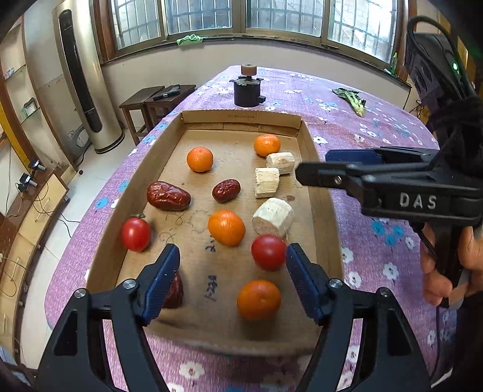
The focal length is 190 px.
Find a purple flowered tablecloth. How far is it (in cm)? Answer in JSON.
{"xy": [377, 139], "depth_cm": 30.7}
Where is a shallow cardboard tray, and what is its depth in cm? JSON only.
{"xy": [320, 193], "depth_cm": 19.0}
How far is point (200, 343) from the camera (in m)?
0.091
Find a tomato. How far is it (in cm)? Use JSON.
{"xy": [268, 252], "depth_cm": 14.4}
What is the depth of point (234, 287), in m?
0.148
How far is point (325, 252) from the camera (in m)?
0.155
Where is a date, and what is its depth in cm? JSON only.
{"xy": [175, 291], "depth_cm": 12.8}
